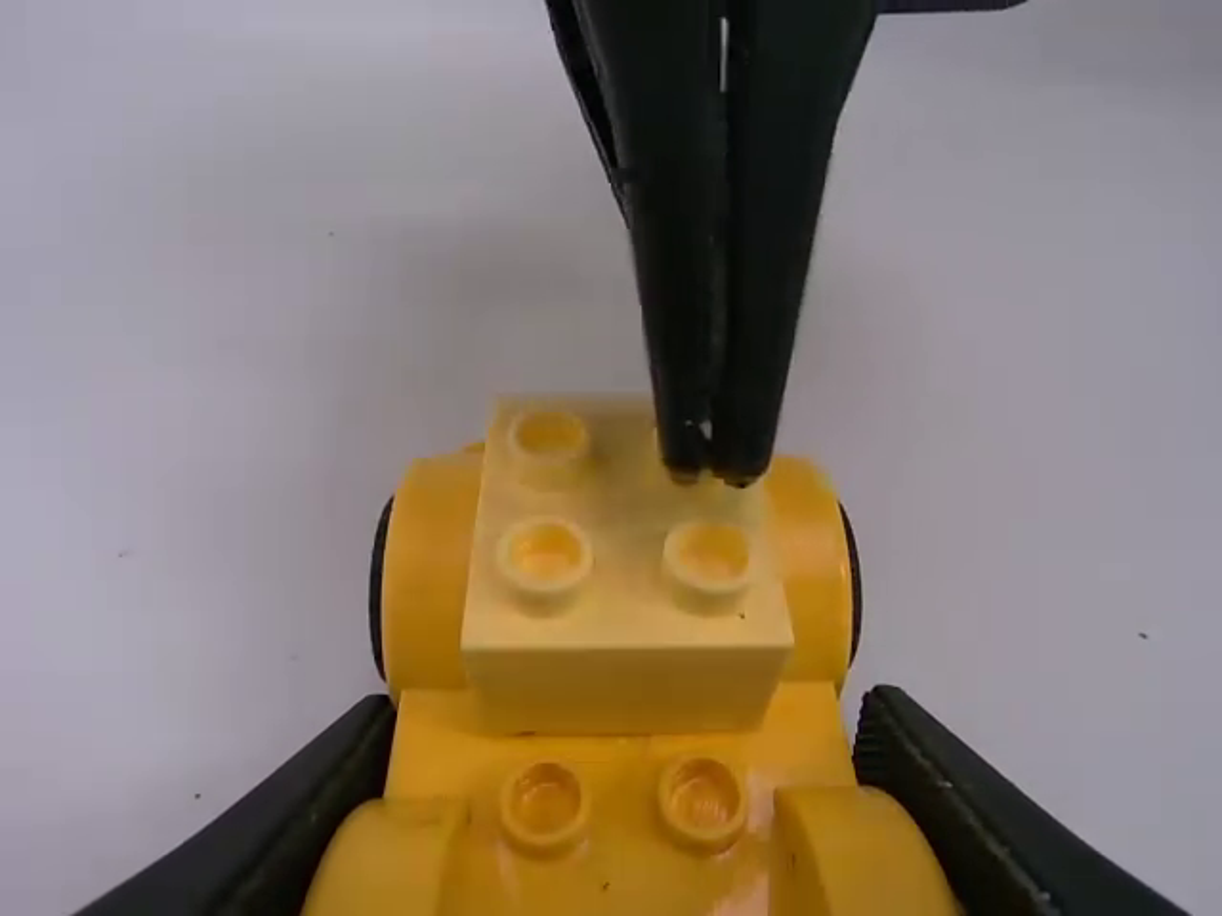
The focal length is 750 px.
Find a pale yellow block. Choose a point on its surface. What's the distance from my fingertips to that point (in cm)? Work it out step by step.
Where the fingertips would meet: at (631, 735), depth ≈ 9.5 cm
Pale yellow block: at (623, 659), depth ≈ 6.9 cm
Ahead = object depth − fingertip depth = 6.9 − 9.5 = -2.6 cm
Right of the fingertips ≈ -0.1 cm
Down from the fingertips ≈ -1.6 cm
Distance = √(ahead² + right² + down²) = √((-2.6)² + (-0.1)² + (-1.6)²) = 3.1 cm
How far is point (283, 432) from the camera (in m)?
0.14
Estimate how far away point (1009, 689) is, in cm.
11.2
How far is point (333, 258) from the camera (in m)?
0.17
